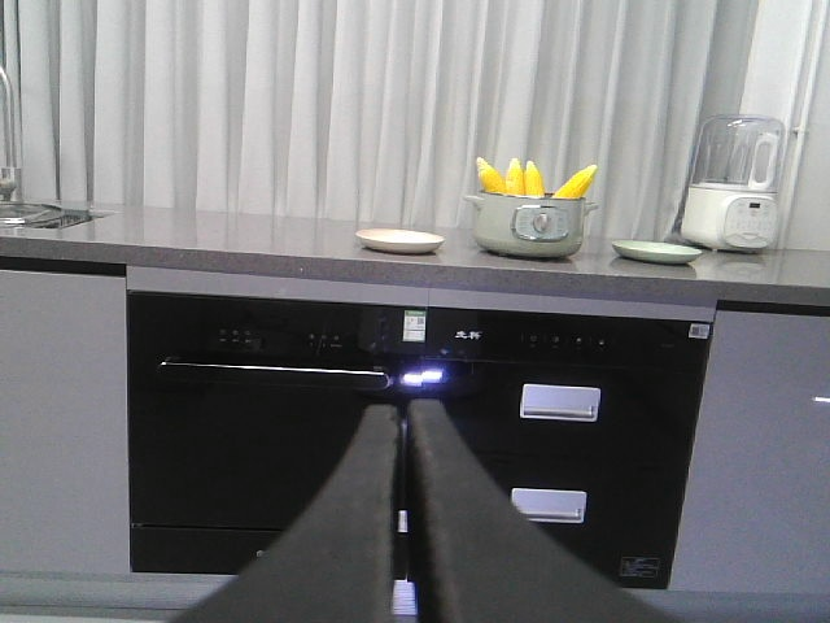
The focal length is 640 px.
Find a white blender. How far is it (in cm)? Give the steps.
Position in the image: (735, 182)
Edge pixels: (726, 249), (738, 116)
Apparent size = √((738 − 726)² + (249 − 116)²) = 134 px
True size ≈ 34.8 cm
Depth = focal length × true size ÷ apparent size = 640 × 34.8 ÷ 134 = 166.2 cm
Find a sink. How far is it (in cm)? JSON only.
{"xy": [39, 214], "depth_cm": 147.8}
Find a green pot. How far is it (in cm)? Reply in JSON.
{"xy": [531, 230], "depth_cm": 131.6}
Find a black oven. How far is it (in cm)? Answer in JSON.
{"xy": [261, 443], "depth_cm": 129.2}
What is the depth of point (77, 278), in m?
1.20
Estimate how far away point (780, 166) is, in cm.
169.6
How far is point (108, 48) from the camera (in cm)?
171.7
